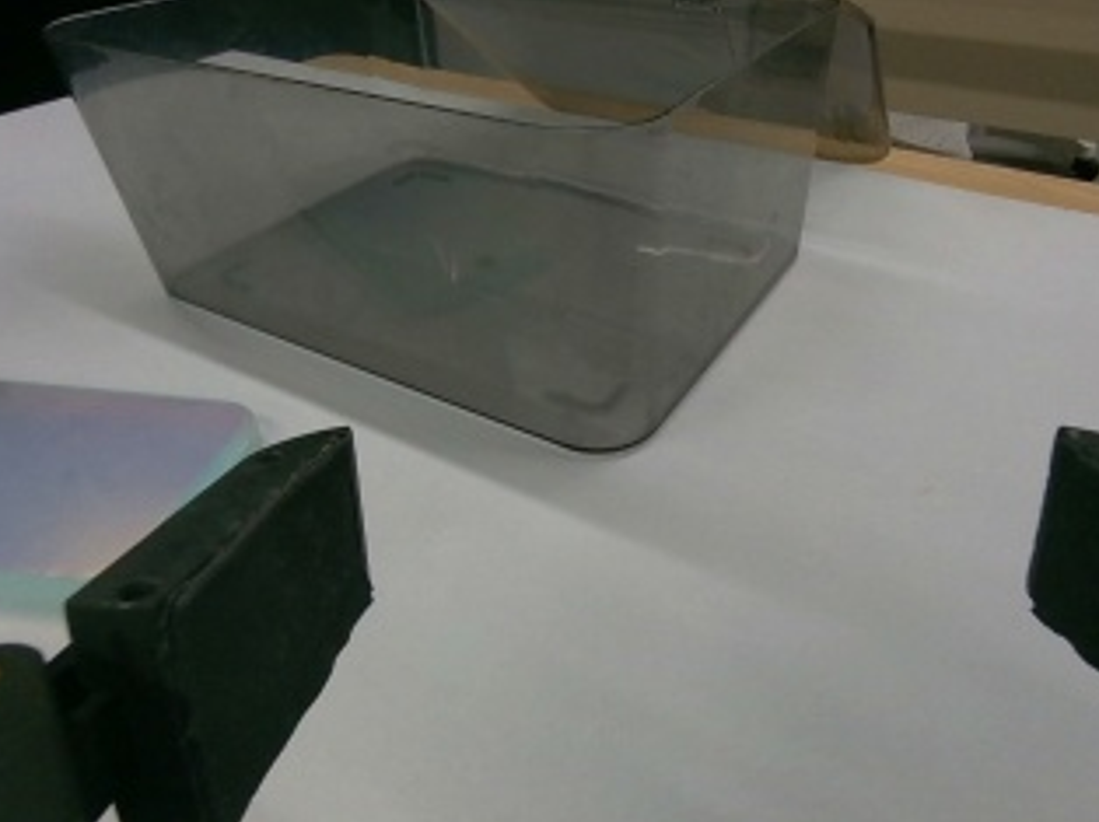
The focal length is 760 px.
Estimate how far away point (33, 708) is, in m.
0.054
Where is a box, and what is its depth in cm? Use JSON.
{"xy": [467, 183], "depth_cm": 18.7}
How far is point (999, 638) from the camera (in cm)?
17.7
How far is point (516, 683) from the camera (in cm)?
17.0
